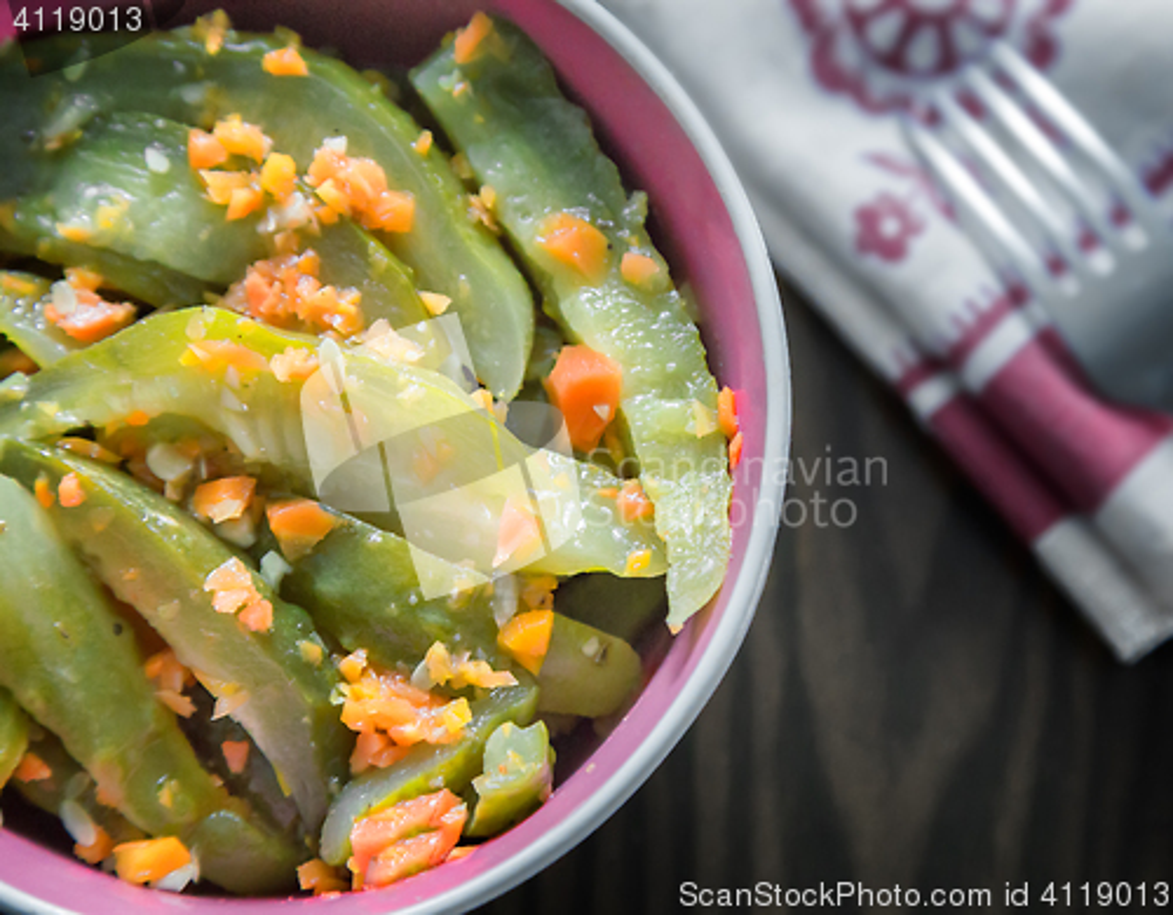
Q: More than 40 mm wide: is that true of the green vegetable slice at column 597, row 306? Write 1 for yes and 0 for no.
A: 0
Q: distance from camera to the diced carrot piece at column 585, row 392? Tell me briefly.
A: 200 mm or so.
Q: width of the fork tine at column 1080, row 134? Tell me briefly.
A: That'd be about 4 mm.
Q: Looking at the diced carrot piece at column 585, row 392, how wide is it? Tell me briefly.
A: Looks like 11 mm.
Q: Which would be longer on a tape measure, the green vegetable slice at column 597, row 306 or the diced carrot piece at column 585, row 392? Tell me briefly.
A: It's the green vegetable slice.
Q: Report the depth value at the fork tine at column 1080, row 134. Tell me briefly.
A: Its depth is about 260 mm.
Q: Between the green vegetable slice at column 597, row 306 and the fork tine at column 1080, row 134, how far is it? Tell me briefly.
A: approx 116 mm
